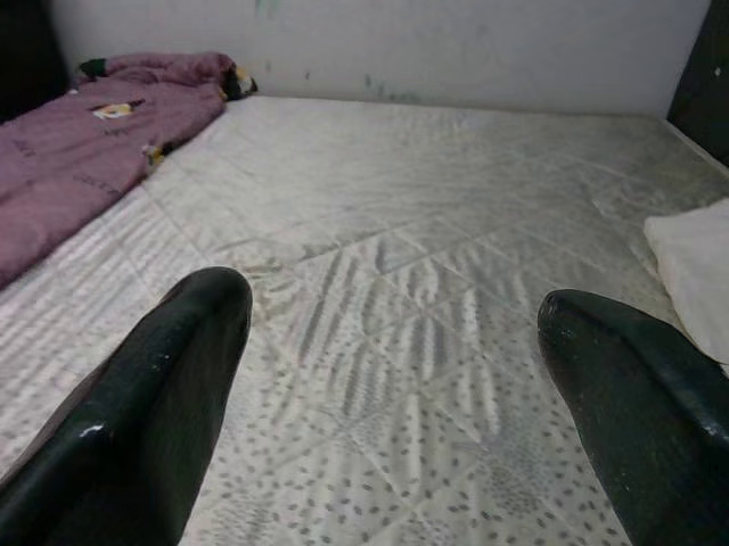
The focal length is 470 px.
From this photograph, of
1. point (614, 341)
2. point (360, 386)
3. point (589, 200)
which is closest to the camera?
point (614, 341)

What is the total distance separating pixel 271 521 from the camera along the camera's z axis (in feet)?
1.304

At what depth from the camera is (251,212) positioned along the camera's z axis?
0.832m

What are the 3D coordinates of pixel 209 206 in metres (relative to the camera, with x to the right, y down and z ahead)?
(-0.290, -0.124, 0.851)

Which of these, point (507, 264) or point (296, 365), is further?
point (507, 264)

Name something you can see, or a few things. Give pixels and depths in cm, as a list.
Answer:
- blanket (91, 137): 104.2 cm

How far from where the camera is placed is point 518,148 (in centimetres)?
110.2

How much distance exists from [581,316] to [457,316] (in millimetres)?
536

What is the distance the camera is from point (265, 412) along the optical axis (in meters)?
0.487

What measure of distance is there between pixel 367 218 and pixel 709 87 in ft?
3.013

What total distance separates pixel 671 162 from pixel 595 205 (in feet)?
1.072

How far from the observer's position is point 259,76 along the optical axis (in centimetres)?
140.3

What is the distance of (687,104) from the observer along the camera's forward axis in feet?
3.824

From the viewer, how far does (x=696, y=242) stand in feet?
2.041

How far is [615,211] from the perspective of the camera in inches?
33.92

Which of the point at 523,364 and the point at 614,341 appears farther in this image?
the point at 523,364

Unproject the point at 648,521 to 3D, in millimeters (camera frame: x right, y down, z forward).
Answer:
(41, 36, 67)

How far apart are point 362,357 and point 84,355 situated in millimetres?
330
